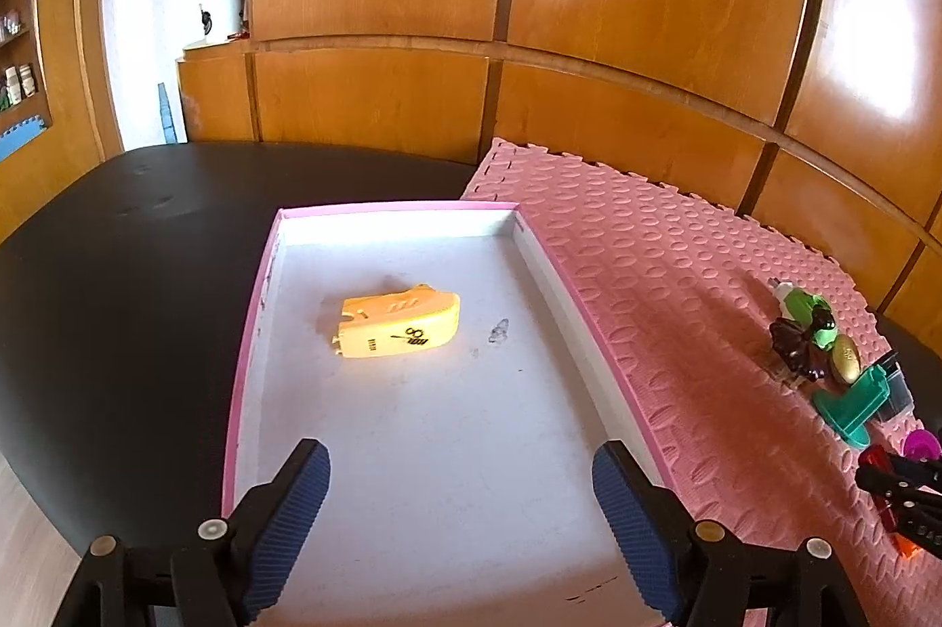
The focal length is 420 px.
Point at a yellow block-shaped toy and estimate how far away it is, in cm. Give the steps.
Position in the image: (419, 318)
Edge pixels: (338, 331), (458, 310)
Size in pixels = sqrt((458 - 338)^2 + (331 - 310)^2) = 122 px
Physical size ≈ 6.6 cm
Depth = focal length * physical size / size in pixels = 420 * 6.6 / 122 = 22.7 cm
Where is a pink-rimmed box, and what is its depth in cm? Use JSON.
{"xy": [461, 563], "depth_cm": 15.9}
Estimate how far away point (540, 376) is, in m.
0.236
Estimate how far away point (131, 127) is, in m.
1.165
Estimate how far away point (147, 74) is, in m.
0.991
